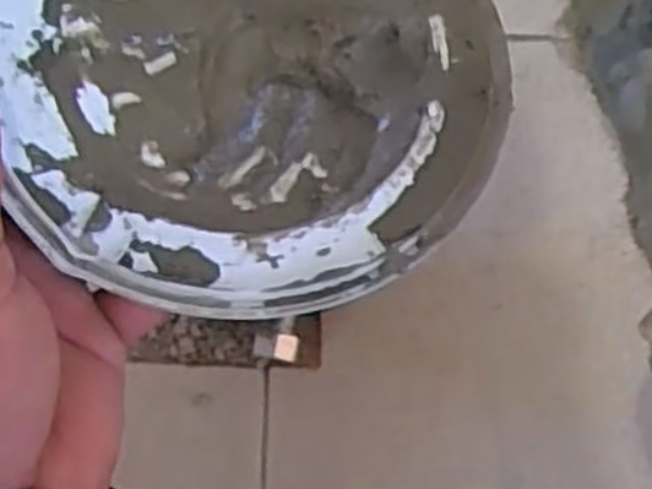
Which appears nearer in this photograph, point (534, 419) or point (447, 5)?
point (447, 5)

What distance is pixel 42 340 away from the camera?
0.254 meters

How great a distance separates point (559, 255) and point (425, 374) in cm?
8.6

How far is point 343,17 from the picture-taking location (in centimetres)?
29.5

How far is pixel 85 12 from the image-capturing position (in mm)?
294

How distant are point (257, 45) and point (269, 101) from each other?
17 mm

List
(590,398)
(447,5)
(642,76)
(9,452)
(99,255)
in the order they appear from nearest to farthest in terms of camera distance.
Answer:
(9,452) → (99,255) → (447,5) → (590,398) → (642,76)

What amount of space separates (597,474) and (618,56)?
0.220m

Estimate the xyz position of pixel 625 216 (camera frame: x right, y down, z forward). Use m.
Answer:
(0.144, -0.014, 0.460)

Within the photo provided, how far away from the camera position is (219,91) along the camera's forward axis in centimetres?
29.8

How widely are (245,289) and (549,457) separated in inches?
9.21

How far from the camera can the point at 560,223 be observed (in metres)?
0.466

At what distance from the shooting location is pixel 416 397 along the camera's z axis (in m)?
0.471

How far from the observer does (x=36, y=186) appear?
277mm

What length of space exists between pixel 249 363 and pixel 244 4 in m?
0.229

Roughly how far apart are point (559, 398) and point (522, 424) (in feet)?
0.070

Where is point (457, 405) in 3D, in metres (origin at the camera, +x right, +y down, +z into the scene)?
(0.063, 0.077, 0.467)

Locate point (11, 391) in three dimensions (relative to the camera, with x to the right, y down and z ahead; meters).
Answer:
(-0.076, 0.036, 0.243)

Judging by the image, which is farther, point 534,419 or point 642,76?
point 642,76

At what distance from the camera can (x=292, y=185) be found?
0.980 ft

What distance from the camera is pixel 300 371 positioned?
1.578 feet

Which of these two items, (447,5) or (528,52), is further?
(528,52)

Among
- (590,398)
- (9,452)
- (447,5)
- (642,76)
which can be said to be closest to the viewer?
(9,452)
